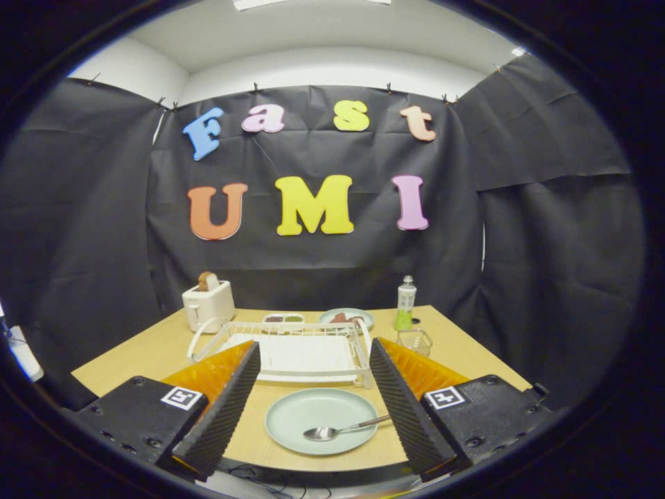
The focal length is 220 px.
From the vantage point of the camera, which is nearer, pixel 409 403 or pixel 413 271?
pixel 409 403

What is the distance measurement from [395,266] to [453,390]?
100.6 centimetres

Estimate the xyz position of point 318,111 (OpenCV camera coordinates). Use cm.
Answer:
(-5.6, -84.6, 97.3)

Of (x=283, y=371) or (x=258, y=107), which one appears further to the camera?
(x=258, y=107)

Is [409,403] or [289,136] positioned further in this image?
[289,136]

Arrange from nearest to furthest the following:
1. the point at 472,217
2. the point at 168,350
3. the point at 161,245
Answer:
1. the point at 168,350
2. the point at 161,245
3. the point at 472,217

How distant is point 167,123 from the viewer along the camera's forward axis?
2.642 feet

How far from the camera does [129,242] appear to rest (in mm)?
703

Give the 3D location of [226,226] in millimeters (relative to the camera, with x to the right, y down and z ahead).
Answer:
(-487, -123, 951)

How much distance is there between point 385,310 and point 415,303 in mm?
229

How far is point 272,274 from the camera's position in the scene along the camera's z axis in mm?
988

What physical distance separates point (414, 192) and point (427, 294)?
588 mm

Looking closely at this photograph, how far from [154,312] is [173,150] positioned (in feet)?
3.265

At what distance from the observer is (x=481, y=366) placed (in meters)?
0.391

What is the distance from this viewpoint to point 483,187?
967 millimetres

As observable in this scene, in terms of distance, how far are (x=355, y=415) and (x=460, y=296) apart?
99.4cm

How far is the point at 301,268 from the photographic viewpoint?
1.002m

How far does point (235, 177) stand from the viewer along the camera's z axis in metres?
0.943

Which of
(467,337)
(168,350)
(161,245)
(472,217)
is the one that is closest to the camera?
(168,350)

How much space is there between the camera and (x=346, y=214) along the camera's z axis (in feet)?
3.326

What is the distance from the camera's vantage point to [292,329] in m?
0.700

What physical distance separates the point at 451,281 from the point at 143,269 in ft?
5.120

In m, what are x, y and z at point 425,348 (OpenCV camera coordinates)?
(0.215, 0.254, 0.425)
